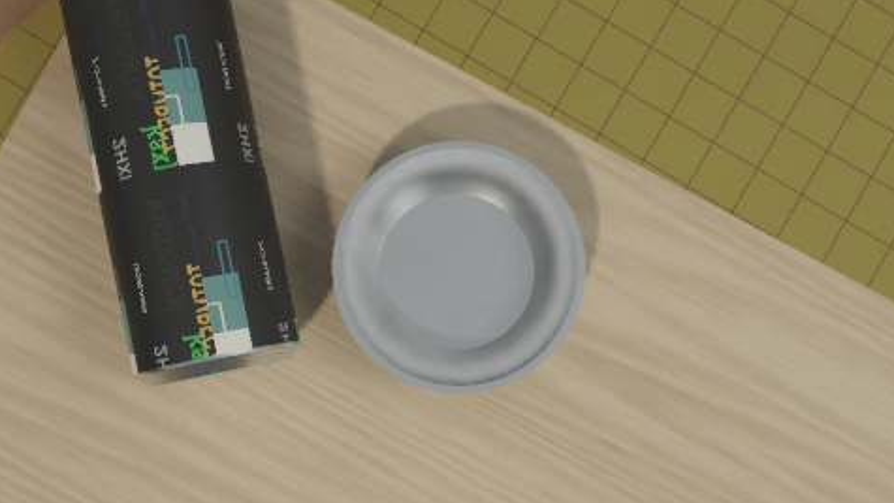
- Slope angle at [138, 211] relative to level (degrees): 23
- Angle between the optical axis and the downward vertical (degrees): 6
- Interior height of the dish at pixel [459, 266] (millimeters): 19
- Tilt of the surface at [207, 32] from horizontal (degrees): 49
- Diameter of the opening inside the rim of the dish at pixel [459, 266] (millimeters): 78
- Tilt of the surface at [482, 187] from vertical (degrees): 53
